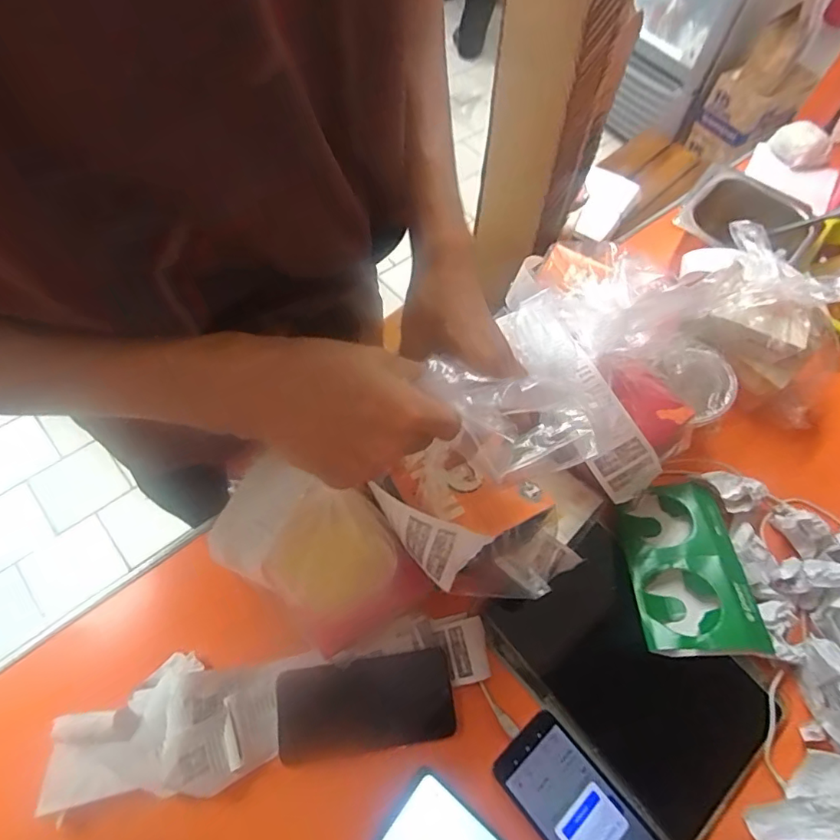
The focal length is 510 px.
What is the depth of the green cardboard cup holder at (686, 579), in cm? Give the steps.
Edges: (655, 486), (721, 655)
True size ≈ 18.5 cm
Size in pixels = sqrt((721 - 655)^2 + (655 - 486)^2) = 181 px
Distance = focal length * true size / size in pixels = 510 * 18.5 / 181 = 52.1 cm
